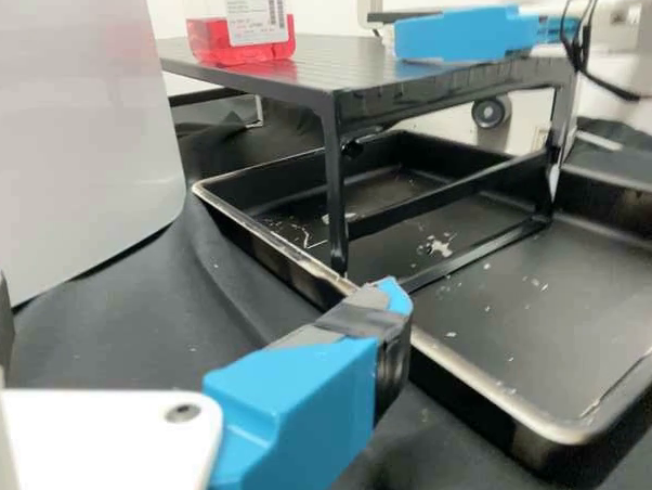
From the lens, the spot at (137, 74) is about 15.3 in away.
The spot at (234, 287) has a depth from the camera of 13.1 in.
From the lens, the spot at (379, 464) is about 8.7 in away.
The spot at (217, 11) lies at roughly 14.2 in from the camera.
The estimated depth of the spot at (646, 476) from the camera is 8.4 in.
